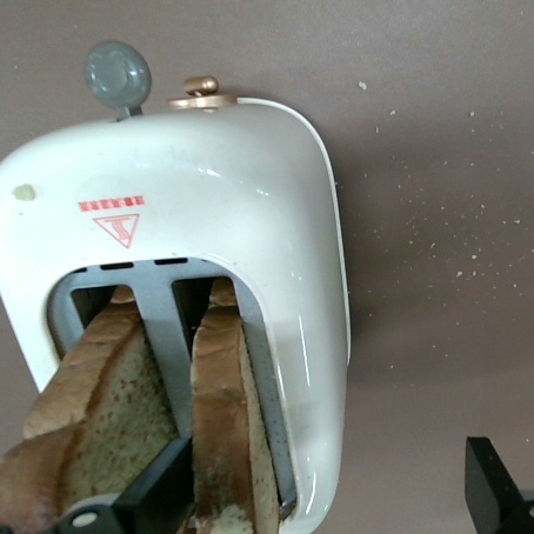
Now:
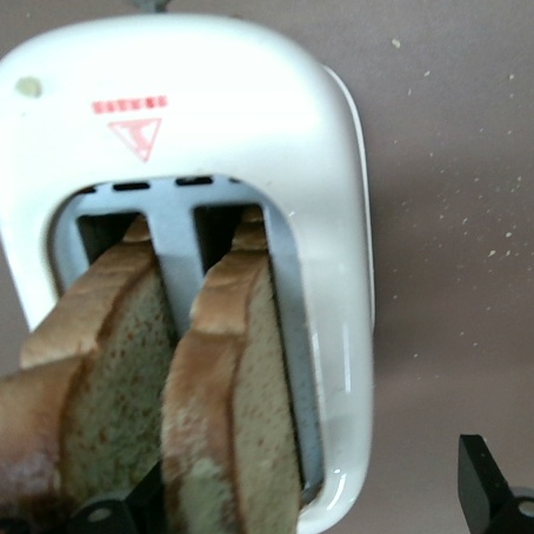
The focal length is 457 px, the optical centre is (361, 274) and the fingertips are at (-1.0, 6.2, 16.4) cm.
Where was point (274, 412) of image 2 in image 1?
[261, 451]
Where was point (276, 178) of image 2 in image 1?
[242, 259]
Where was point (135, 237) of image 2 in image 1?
[121, 298]
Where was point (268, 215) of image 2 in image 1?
[237, 287]
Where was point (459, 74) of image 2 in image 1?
[423, 112]
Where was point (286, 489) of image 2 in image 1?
[270, 512]
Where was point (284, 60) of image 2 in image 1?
[243, 162]
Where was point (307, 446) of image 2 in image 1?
[282, 471]
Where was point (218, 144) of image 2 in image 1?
[189, 233]
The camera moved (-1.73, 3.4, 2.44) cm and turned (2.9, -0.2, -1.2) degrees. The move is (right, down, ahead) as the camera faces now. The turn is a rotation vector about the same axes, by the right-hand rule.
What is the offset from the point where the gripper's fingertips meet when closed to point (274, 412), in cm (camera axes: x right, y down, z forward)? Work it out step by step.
Match in image 1: (261, 451)
Lens distortion: small
Corrected for the turn = (261, 451) rotated by (-2.9, 0.2, 1.2) degrees = (257, 476)
Disparity in y = 476 - 412 = 64 px
Pixels from centre = 476 - 274 = 202 px
Depth = (focal length * move down - pixels from centre * move ahead) / disparity = (457 * 3.4 - 202 * 2.44) / 64 = (1553.8 - 492.88) / 64 = 1060.92 / 64 = 16.6 cm
Right of the camera = (x - centre x) * depth / focal length = (274 - 361) * 16.6 / 457 = -3.2 cm
Down from the camera = (y - centre y) * depth / focal length = (412 - 274) * 16.6 / 457 = 5.0 cm
Offset = (right, down, depth) - fingertips = (-3.2, 5.0, 16.6) - (-1.0, 6.2, 16.4) = (-2.2, -1.2, 0.2) cm
Between the fingers? maybe
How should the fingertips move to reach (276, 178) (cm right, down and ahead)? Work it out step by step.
Match in image 1: (242, 259)
Lens distortion: small
Corrected for the turn = (242, 259) rotated by (-2.9, 0.2, 1.2) degrees = (244, 280)
Disparity in y = 280 - 178 = 102 px
Pixels from centre = 280 - 274 = 6 px
Depth = (focal length * move down - pixels from centre * move ahead) / disparity = (457 * 3.4 - 6 * 2.44) / 102 = (1553.8 - 14.64) / 102 = 1539.16 / 102 = 15.1 cm
Right of the camera = (x - centre x) * depth / focal length = (276 - 361) * 15.1 / 457 = -2.8 cm
Down from the camera = (y - centre y) * depth / focal length = (178 - 274) * 15.1 / 457 = -3.2 cm
Offset = (right, down, depth) - fingertips = (-2.8, -3.2, 15.1) - (-1.0, 6.2, 16.4) = (-1.8, -9.4, -1.3) cm
Between the fingers? no
